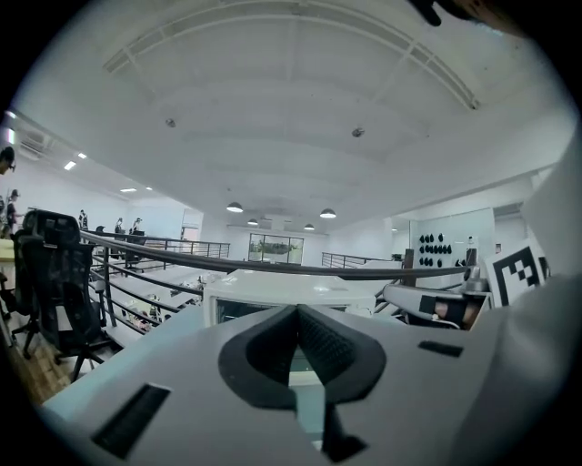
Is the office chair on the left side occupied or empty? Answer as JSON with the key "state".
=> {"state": "empty"}
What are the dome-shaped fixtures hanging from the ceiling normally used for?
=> Lighting the room
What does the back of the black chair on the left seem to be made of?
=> It seems to be made of black mesh fabric.
Determine the additional camera distance of point <419, 254> over point <330, 131>. Report lengths in meters. A rough figure will do. Number only.
=> 1.0
